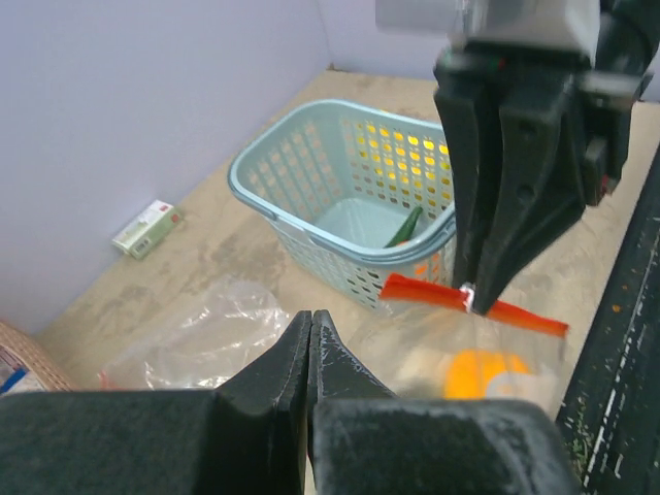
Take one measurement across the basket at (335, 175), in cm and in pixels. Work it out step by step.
Actual span ≈ 22.5 cm
Edges: (325, 281), (369, 108)
Apparent span = √((369 - 325)² + (281 - 108)²) = 179 px
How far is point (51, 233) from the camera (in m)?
0.628
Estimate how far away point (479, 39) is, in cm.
16.0
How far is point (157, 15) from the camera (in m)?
0.651
